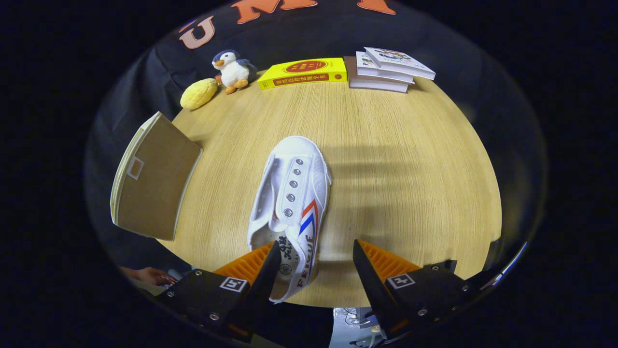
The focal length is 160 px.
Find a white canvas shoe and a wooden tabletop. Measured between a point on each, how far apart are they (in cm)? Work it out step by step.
White canvas shoe: at (292, 208), depth ≈ 15.9 cm
Wooden tabletop: at (396, 159), depth ≈ 22.2 cm
Gap in the image plane ≈ 16.5 cm
Depth gap = 22.2 - 15.9 = 6.3 cm
Total distance = √(gap in the image plane² + depth gap²) = √(16.5² + 6.3²) = 17.7 cm
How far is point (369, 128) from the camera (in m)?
0.257
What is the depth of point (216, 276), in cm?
6.7
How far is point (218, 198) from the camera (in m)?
0.240
